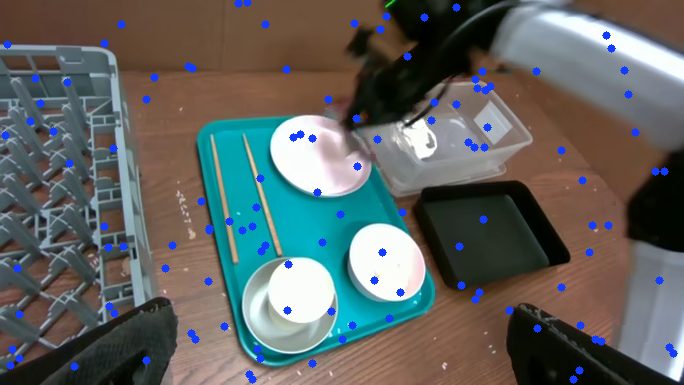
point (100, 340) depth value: 7 cm
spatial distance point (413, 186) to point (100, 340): 60 cm
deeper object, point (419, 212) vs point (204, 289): Point (419, 212)
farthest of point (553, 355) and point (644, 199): Point (644, 199)
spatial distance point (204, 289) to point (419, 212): 37 cm
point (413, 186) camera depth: 64 cm
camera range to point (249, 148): 61 cm
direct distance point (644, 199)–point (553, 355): 30 cm
